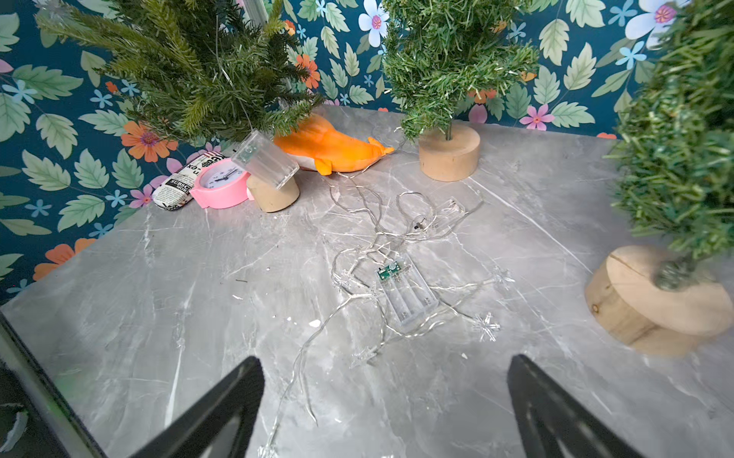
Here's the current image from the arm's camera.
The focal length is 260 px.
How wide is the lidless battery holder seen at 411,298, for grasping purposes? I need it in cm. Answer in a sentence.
Measured across, the lidless battery holder seen at 411,298 comes to 5.5 centimeters.
